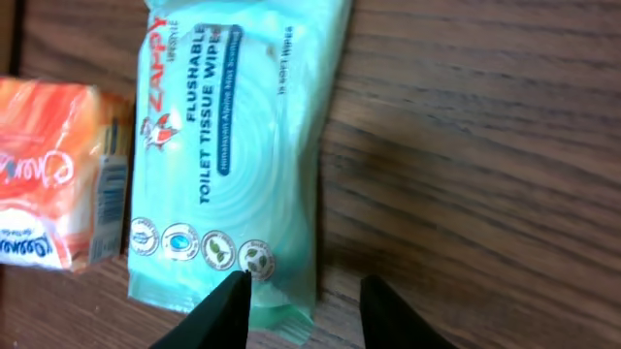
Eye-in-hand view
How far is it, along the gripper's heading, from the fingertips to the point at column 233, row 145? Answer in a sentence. The point at column 233, row 145 is 2.6 centimetres ahead.
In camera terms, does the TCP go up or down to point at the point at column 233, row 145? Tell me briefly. Up, as the camera sees it.
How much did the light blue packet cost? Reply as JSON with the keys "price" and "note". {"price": null, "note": "The cost can't be told from the photo."}
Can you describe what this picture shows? Two dark gripper fingertips are at the bottom of the view, near a light blue packet of Zappy toilet tissue wipes and a partly visible orange and white packet on a brown wood-grain surface.
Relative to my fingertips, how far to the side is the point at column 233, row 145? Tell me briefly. Maybe 2.4 centimetres to the left.
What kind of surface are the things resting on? They are resting on a brown surface with a wood grain.
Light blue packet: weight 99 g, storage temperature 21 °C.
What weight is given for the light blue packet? The light blue packet's weight is given as 99 g.
